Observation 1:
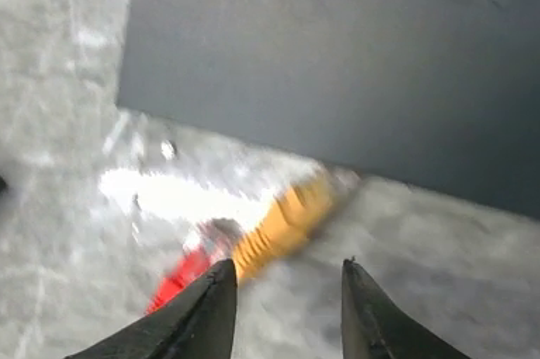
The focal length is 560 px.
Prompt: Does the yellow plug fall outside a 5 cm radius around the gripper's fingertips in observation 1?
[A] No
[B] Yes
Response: [A] No

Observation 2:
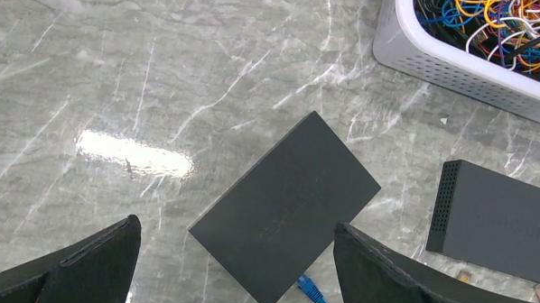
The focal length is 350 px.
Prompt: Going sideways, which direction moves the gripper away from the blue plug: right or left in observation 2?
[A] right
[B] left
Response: [B] left

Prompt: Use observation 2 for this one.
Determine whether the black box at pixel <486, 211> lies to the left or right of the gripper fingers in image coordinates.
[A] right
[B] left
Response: [A] right

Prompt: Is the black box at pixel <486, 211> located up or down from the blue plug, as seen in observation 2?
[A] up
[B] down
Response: [A] up

